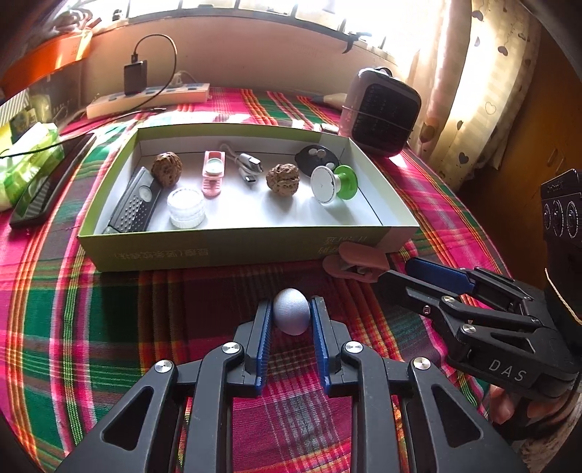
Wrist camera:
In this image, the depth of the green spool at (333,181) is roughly 0.18 m.
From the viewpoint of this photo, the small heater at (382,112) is 0.26 m away.
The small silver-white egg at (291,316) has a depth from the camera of 0.11 m.
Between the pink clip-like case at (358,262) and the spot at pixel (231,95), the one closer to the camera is the pink clip-like case at (358,262).
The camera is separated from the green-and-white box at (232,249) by 0.13 m.
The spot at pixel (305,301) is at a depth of 0.11 m.
